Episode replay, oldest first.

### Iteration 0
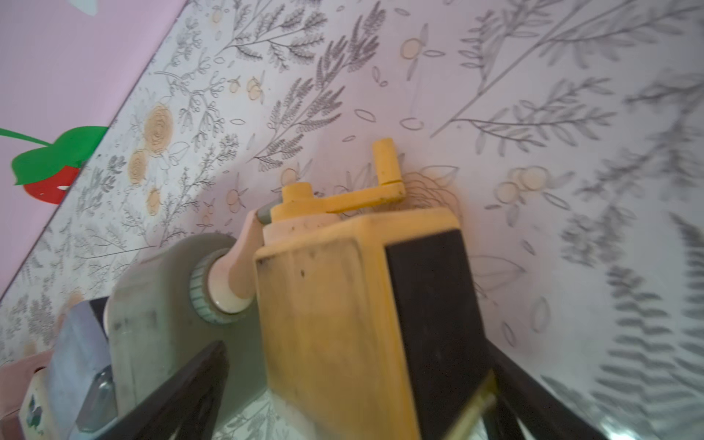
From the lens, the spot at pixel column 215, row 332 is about 11.5 cm away.
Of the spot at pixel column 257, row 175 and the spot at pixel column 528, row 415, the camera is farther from the spot at pixel column 257, row 175.

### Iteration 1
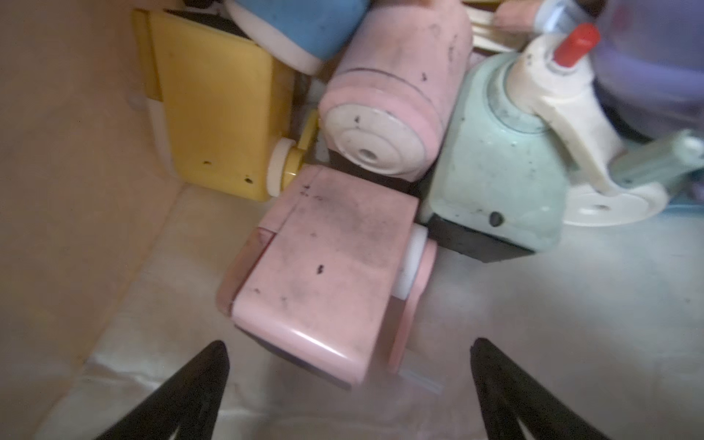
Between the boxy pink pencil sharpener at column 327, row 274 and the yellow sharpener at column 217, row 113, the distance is 9.6 cm.
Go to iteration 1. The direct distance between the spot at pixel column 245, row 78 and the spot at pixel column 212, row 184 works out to 6.3 cm.

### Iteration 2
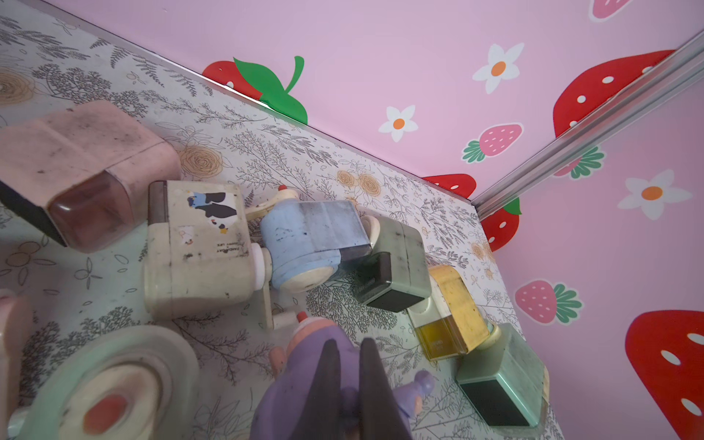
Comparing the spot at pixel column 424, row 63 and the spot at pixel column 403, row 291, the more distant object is the spot at pixel column 424, row 63.
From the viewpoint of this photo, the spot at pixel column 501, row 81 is 34.8 cm away.
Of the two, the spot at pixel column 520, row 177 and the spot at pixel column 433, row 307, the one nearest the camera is the spot at pixel column 433, row 307.
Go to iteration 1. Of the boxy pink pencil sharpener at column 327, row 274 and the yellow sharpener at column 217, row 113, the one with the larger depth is the yellow sharpener.

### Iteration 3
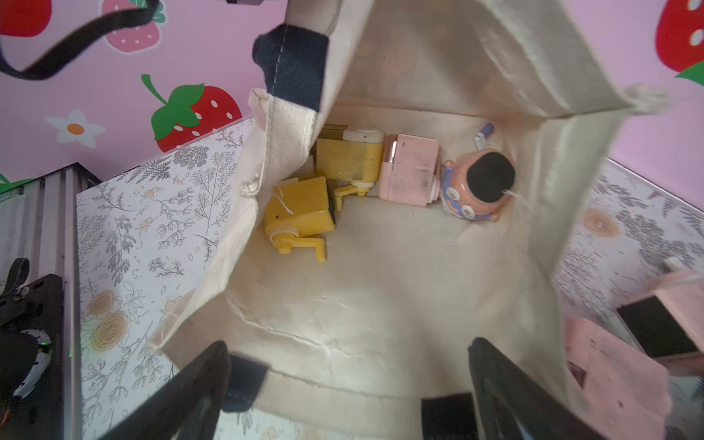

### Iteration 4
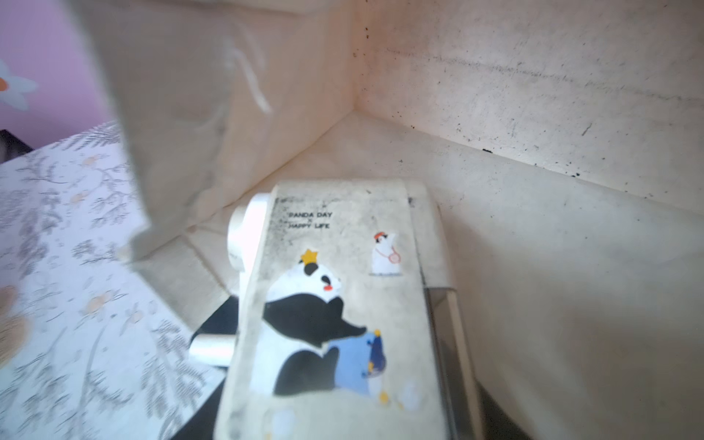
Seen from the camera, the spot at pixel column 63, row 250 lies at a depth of 23.5 cm.
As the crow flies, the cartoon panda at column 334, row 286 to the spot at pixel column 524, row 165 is 21.5 cm.
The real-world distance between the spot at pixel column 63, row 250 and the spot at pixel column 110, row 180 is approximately 8.4 cm.
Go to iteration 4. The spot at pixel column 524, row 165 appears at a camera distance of 20.8 cm.

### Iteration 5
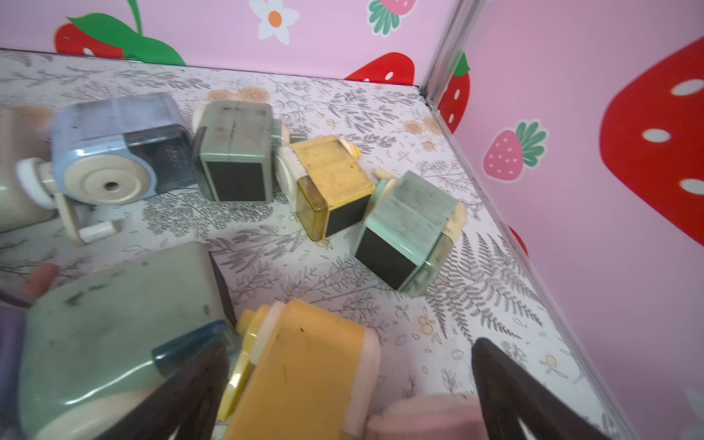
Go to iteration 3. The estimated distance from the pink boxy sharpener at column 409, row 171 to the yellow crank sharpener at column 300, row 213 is 13.5 cm.
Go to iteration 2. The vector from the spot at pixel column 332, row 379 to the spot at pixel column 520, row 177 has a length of 52.7 cm.
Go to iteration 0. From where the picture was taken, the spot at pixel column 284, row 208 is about 10.8 cm away.
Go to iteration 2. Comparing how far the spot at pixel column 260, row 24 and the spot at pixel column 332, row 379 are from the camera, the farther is the spot at pixel column 260, row 24.
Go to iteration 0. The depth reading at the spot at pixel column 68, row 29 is 20.0 cm.
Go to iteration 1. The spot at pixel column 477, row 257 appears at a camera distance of 13.7 cm.
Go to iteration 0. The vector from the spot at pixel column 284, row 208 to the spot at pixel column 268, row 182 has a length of 5.5 cm.
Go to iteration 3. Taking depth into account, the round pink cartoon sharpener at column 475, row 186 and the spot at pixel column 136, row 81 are 53.5 cm apart.
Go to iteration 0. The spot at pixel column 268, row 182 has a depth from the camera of 15.6 cm.
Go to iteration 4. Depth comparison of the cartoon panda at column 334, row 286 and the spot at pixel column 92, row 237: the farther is the spot at pixel column 92, row 237.
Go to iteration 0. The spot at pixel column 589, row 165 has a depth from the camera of 9.0 cm.
